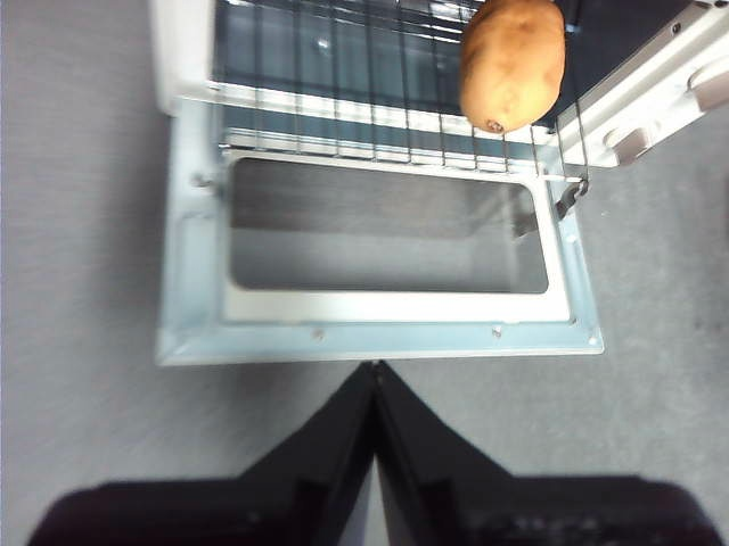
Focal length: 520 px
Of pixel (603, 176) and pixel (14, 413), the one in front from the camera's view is pixel (14, 413).
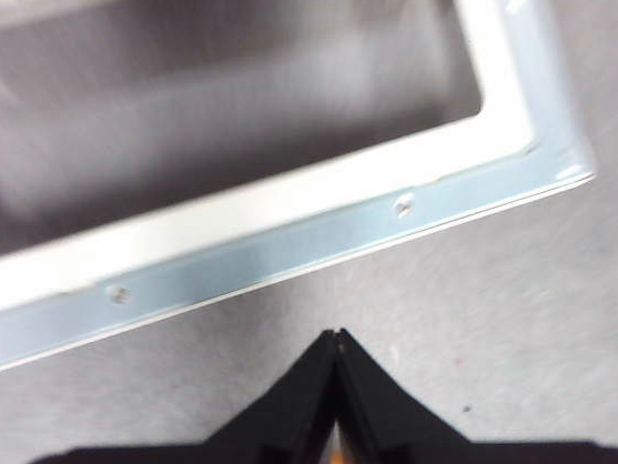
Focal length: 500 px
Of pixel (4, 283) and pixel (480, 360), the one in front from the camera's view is pixel (4, 283).
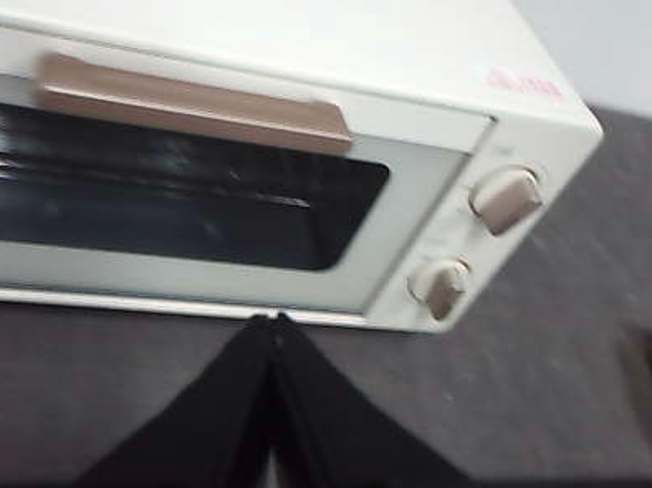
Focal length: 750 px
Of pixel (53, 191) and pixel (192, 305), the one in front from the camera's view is pixel (53, 191).
